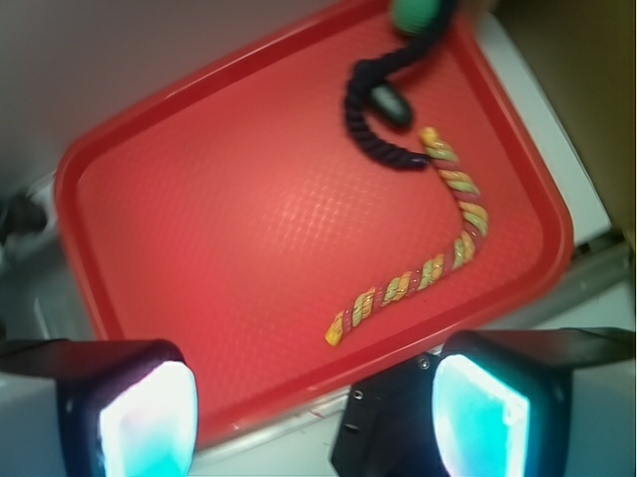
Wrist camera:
Measured in 3D, the distance from the surface at 157,67 to the surface at 210,150 is 8.7 cm.
The camera sees the surface at 55,129 at a depth of 29.3 cm.
The nearer to the camera, of the surface at 210,150 and the surface at 340,427, is the surface at 340,427.
Between the surface at 268,159 and the surface at 55,129, the distance is 20.5 cm.
In this image, the depth of the surface at 268,159 is roughly 30.1 cm.
The real-world distance between the surface at 58,114 and the surface at 340,427 is approximately 37.2 cm.
The surface at 472,121 is at a depth of 28.3 cm.
The surface at 157,67 lies at roughly 28.8 cm from the camera.
